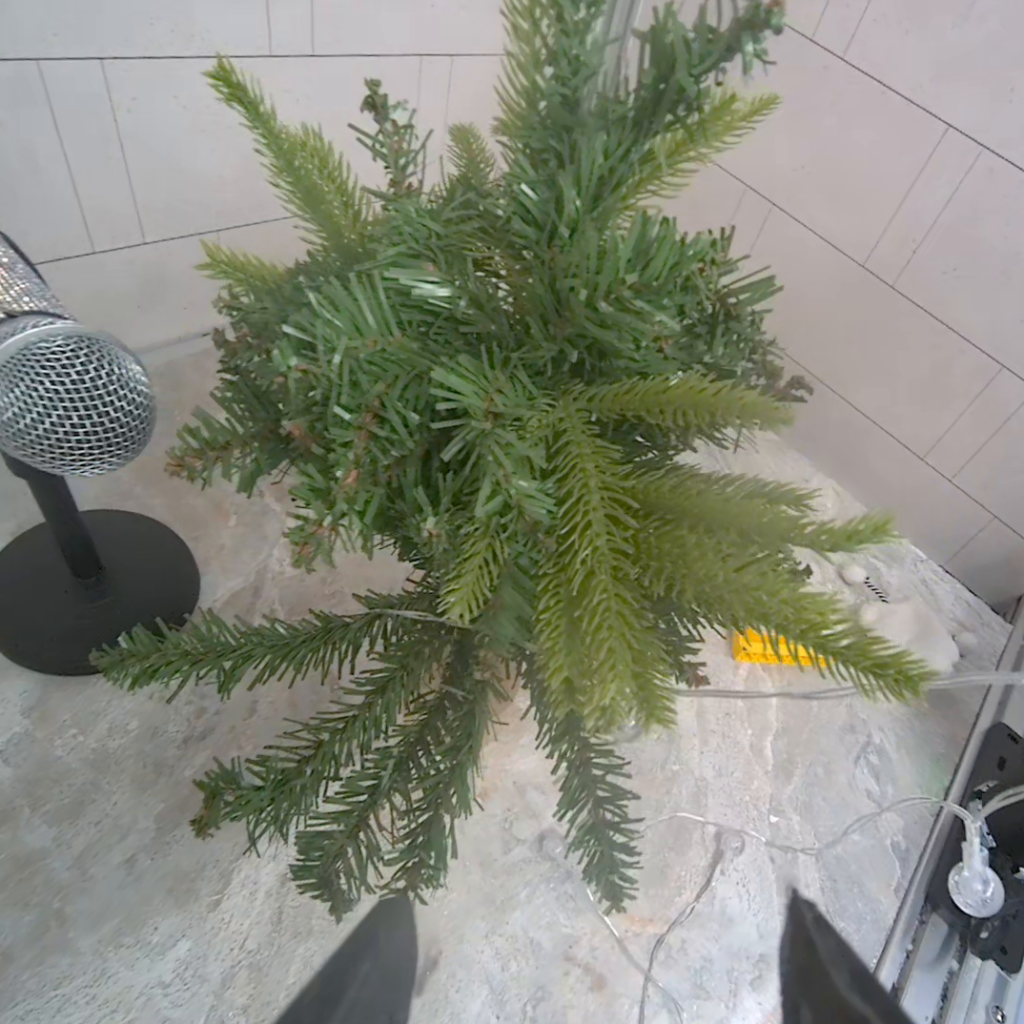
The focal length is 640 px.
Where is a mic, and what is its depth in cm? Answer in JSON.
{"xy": [61, 385], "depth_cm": 21.3}
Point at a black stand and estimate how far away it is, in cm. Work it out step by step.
Pixel: (99, 571)
Edges: (43, 673), (107, 510)
Size in pixels = sqrt((107 - 43)**2 + (673 - 510)**2) = 175 px
True size ~ 10.7 cm
Distance from the camera = focal length * true size / size in pixels = 640 * 10.7 / 175 = 39.1 cm
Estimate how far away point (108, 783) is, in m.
0.355
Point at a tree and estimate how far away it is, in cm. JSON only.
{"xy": [481, 377], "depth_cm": 20.3}
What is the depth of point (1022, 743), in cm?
56.2
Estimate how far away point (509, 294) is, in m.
0.218
